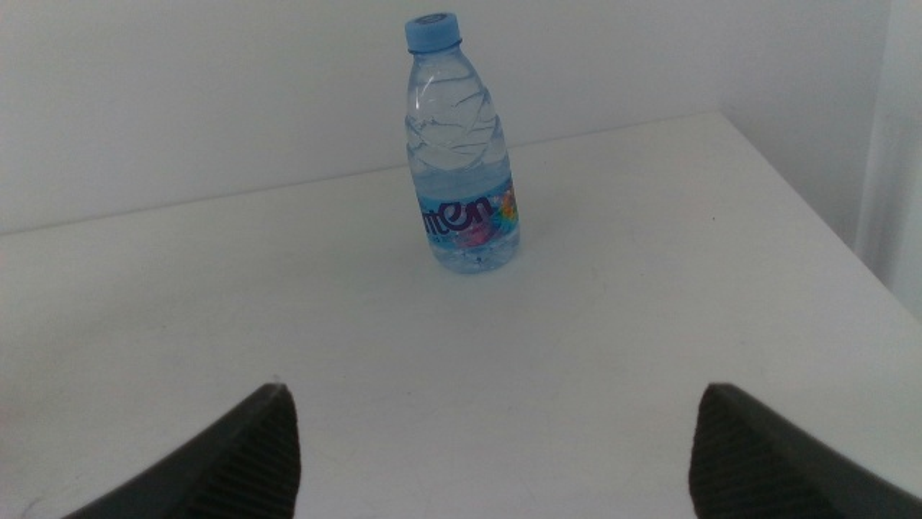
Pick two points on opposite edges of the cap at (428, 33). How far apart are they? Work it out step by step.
Physical size ~ 3.0 cm
Endpoints: (406, 38), (457, 27)
Apparent size = sqrt((457 - 406)**2 + (38 - 27)**2) = 52 px
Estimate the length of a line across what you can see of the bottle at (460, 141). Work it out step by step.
Physical size ~ 6.3 cm
Endpoints: (408, 153), (502, 133)
Apparent size = sqrt((502 - 408)**2 + (153 - 133)**2) = 96 px
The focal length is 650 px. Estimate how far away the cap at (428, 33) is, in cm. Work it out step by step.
Depth = focal length * physical size / apparent size = 650 * 3.0 / 52 = 37.5 cm
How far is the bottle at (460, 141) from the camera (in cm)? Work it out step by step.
Depth = focal length * physical size / apparent size = 650 * 6.3 / 96 = 42.7 cm
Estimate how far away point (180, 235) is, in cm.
60.0
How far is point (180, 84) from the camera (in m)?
0.609
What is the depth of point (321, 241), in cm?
54.5
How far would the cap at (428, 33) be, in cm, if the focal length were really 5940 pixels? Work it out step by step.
Depth = focal length * physical size / apparent size = 5940 * 3.0 / 52 = 342.7 cm
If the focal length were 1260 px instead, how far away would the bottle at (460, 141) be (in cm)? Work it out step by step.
Depth = focal length * physical size / apparent size = 1260 * 6.3 / 96 = 82.7 cm
